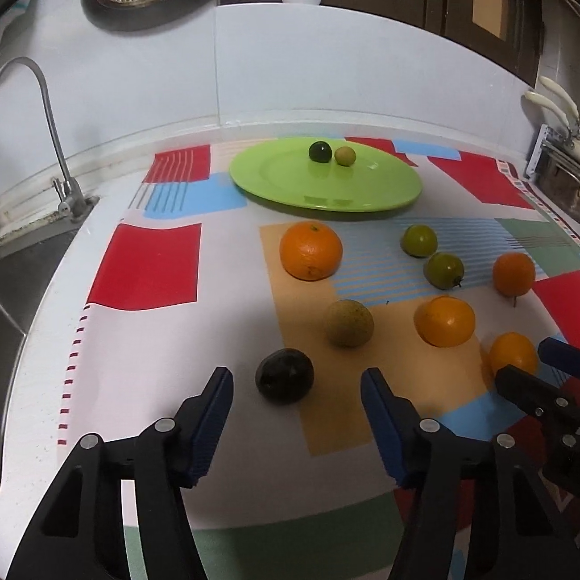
If y grows downward from the top of the photo, does the orange at (x=311, y=248) have a smaller y than the orange-yellow fruit at (x=514, y=349)?
[A] yes
[B] no
Answer: [A]
Reading across the image the way English is read, which one comes earlier, the orange-yellow fruit at (x=514, y=349) or the dark round fruit at (x=286, y=375)?
[A] the orange-yellow fruit
[B] the dark round fruit
Answer: [B]
If the orange at (x=311, y=248) is struck on the side facing toward the orange-yellow fruit at (x=514, y=349), which way does it get knocked from the camera's view, right or left?
[A] right
[B] left
Answer: [B]
